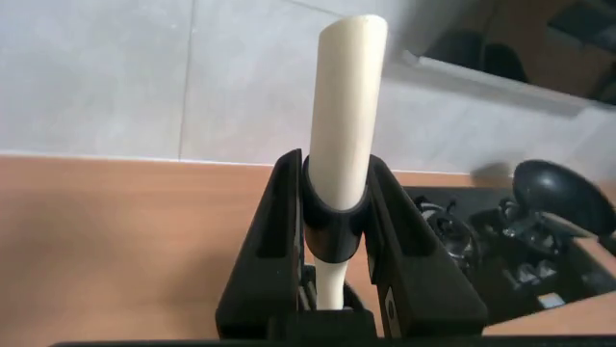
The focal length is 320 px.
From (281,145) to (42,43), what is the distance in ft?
1.655

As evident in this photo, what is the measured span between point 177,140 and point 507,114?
995mm

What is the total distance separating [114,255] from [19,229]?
5.98 inches

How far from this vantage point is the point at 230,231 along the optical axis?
2.148ft

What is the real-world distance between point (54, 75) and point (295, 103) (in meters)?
0.469

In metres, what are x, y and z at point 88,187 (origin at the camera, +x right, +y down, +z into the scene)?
(-0.434, 0.021, 0.617)

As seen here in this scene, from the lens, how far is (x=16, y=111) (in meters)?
0.572

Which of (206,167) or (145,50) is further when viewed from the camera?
(206,167)

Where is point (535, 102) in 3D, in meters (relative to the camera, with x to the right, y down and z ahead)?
(0.727, -0.235, 0.985)

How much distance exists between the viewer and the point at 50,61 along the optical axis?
53.4cm

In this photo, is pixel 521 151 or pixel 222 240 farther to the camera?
pixel 521 151

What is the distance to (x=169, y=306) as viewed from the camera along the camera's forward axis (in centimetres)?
49.9

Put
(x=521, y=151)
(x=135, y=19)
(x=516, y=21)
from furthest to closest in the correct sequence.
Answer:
(x=521, y=151) → (x=516, y=21) → (x=135, y=19)

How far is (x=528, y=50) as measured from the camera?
2.260ft

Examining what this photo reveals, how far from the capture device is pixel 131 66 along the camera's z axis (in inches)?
22.94

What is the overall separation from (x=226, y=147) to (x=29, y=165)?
0.389m

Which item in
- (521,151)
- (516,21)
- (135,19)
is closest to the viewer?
(135,19)

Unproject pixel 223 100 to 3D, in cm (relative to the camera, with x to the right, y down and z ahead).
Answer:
(-18.3, -16.7, 69.1)

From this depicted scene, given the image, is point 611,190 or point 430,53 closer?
point 430,53

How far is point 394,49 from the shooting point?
0.719 metres

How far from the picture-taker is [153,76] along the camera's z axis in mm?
608

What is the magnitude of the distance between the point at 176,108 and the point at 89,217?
10.63 inches

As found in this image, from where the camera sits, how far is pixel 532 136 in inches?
44.29
